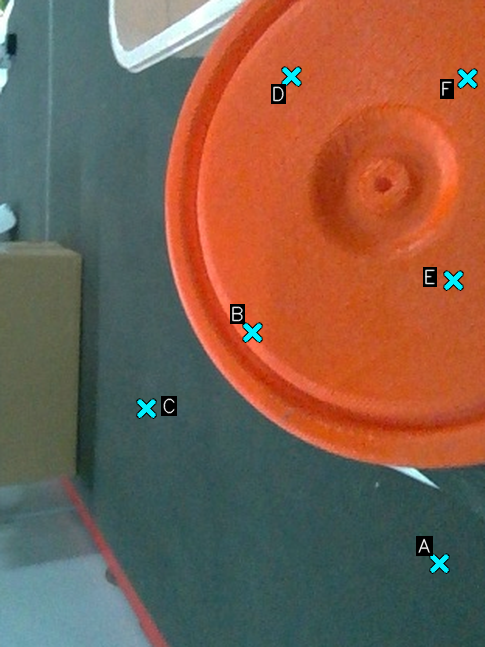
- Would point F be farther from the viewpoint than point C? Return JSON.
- {"estimate": false}
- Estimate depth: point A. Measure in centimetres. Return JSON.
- {"estimate_cm": 42}
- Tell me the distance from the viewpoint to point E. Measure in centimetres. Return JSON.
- {"estimate_cm": 7}
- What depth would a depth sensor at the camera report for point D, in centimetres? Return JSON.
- {"estimate_cm": 6}
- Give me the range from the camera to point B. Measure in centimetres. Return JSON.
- {"estimate_cm": 7}
